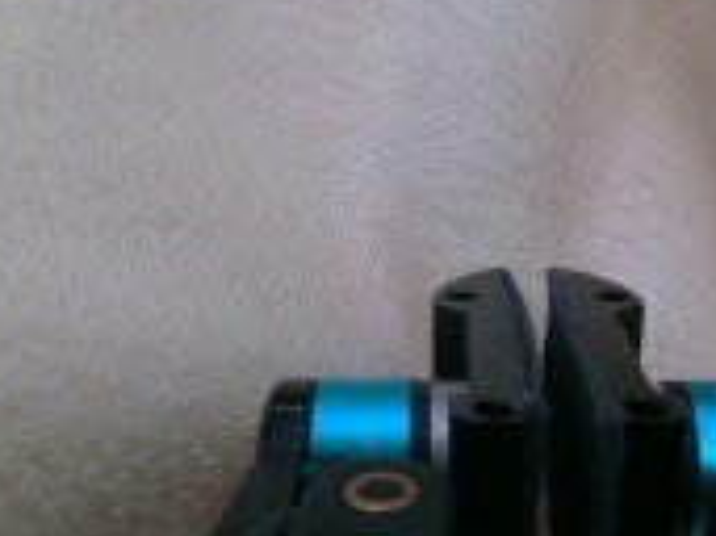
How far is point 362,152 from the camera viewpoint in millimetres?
175

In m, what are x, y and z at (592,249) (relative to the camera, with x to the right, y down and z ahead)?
(0.042, -0.003, 0.161)

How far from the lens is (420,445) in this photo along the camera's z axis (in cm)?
8.3

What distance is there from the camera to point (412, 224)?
0.17m

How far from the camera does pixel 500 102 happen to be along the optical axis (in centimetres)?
17.3

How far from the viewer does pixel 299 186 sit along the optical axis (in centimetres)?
17.1

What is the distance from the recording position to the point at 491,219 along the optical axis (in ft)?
0.54

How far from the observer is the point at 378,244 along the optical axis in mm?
164

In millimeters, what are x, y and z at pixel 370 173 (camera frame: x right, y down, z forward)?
(3, -18, 172)

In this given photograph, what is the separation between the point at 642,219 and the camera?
0.16m

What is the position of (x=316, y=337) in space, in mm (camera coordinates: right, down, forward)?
(-6, 11, 148)

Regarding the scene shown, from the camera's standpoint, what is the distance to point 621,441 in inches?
3.06
